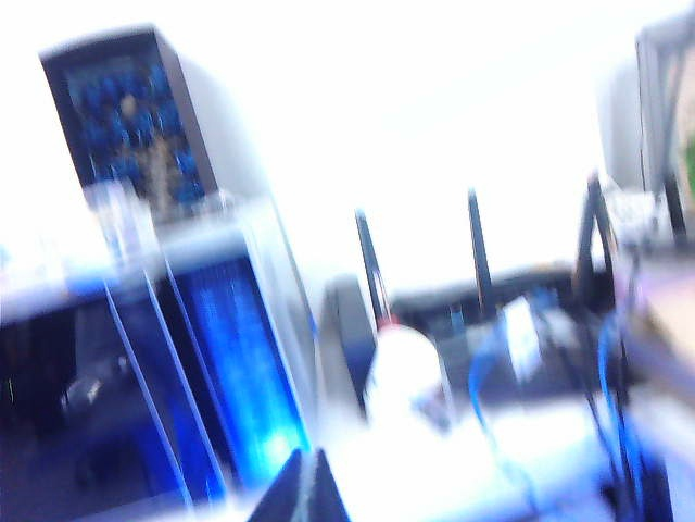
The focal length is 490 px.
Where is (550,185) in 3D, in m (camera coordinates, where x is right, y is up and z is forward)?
(0.364, 0.137, 0.920)

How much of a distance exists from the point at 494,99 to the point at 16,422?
0.825m

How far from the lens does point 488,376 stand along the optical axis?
21.71 inches

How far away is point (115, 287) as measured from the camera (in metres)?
0.429

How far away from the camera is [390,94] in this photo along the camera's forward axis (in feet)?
2.792

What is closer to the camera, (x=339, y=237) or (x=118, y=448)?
(x=118, y=448)

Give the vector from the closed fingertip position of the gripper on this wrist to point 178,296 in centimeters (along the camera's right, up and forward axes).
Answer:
(-15.3, 0.3, 36.2)

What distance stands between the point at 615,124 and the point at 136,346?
888 mm

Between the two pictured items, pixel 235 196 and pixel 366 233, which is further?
pixel 235 196

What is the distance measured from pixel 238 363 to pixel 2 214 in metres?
0.810

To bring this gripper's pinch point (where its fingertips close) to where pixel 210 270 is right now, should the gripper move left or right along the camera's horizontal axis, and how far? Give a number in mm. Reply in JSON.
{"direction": "left", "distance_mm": 124}

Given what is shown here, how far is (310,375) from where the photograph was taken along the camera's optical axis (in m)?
0.661

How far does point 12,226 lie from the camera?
1.003m

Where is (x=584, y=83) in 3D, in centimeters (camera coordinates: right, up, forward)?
(41.3, 31.5, 88.9)

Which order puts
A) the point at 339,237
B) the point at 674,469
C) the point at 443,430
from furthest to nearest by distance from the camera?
the point at 339,237, the point at 443,430, the point at 674,469

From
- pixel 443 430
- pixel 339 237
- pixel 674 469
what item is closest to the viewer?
pixel 674 469

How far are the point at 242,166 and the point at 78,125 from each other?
0.301 m

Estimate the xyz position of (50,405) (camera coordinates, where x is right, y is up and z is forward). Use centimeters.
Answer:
(-28.9, -13.9, 47.3)

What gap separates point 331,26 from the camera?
32.14 inches

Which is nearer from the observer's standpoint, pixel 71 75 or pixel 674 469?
pixel 674 469

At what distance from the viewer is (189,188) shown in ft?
3.000

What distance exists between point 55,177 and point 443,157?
76.3 centimetres

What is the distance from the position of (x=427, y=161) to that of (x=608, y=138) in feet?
1.098

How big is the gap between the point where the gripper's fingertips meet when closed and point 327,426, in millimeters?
575

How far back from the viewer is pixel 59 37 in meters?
0.928

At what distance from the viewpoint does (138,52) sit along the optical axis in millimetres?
896

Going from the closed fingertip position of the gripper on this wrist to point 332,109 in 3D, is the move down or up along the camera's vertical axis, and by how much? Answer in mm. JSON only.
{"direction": "up", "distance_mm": 294}
